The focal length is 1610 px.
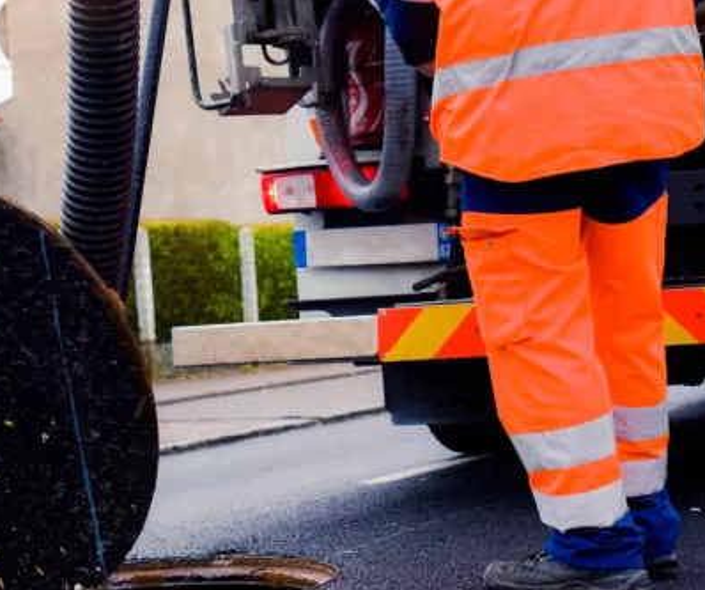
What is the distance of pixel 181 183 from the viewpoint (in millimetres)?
23733

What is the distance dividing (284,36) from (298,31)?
0.05 meters

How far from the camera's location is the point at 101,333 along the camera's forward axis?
10.2 feet

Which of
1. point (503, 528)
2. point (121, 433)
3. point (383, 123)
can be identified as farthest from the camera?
point (383, 123)

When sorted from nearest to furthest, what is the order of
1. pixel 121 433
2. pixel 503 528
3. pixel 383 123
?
pixel 121 433, pixel 503 528, pixel 383 123

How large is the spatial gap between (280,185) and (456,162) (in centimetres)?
217

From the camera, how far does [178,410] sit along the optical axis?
10944 mm

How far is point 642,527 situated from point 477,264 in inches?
27.7

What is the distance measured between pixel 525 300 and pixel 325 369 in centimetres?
1117

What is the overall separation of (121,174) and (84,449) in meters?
0.65

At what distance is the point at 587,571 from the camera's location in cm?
327

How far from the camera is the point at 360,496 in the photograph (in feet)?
17.8

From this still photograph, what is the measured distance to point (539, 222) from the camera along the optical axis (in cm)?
321

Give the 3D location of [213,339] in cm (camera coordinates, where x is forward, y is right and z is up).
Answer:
(475, -41, -13)

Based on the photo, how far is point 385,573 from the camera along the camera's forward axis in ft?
12.4

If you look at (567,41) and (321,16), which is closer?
(567,41)

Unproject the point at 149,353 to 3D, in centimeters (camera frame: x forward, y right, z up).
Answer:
(1381, -173, -50)

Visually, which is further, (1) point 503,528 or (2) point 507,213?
(1) point 503,528

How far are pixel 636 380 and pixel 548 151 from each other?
59 centimetres

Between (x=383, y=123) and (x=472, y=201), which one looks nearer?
(x=472, y=201)

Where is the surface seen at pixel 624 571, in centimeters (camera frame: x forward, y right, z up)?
(327, 55, -56)

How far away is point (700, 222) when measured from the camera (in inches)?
180

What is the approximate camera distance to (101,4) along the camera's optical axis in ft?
10.9
